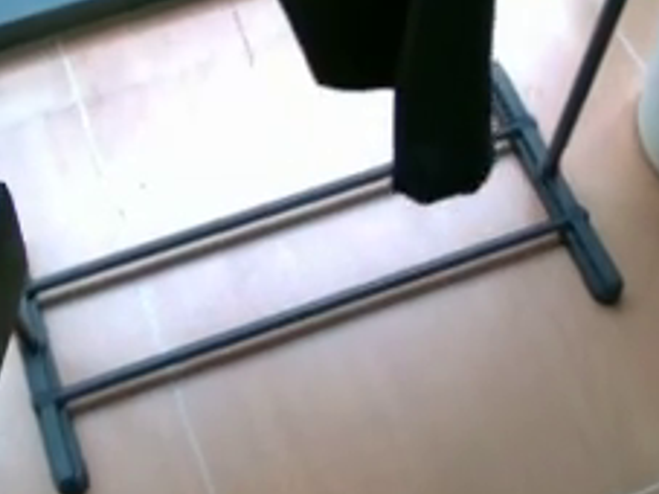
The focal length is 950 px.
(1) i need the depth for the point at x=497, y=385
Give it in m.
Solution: 1.24
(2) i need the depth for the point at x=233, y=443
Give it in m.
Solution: 1.19
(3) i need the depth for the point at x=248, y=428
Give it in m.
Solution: 1.20
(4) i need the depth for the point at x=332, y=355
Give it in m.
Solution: 1.25
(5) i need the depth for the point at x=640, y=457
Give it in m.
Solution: 1.20
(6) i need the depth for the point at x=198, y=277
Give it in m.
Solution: 1.28
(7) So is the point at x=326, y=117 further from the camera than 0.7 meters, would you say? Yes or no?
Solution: yes
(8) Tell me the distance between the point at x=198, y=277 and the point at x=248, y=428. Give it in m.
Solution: 0.22
